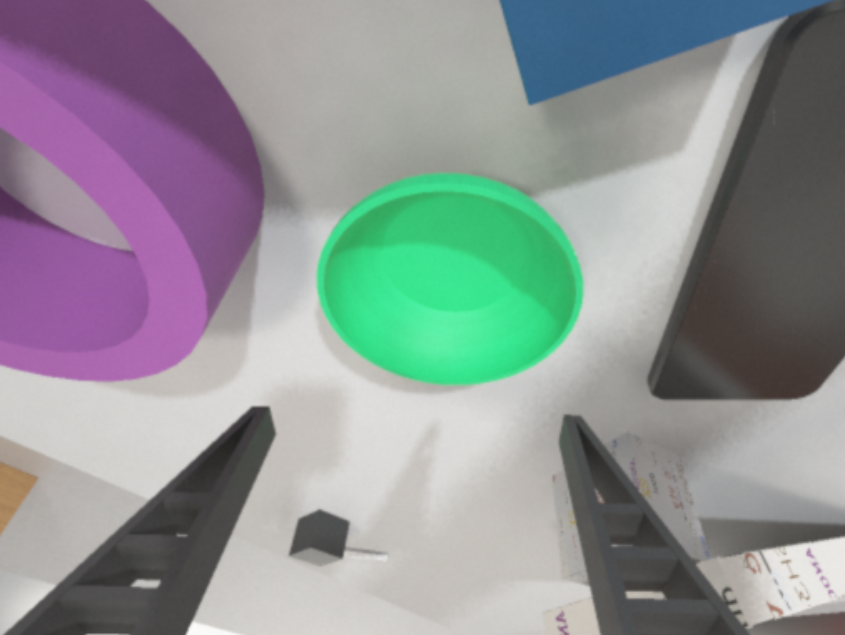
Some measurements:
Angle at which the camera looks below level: 45 degrees
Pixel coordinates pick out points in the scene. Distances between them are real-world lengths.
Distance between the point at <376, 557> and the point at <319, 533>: 8.0 cm
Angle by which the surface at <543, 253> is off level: 45 degrees
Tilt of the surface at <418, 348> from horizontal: 59 degrees
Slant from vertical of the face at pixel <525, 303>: 46 degrees
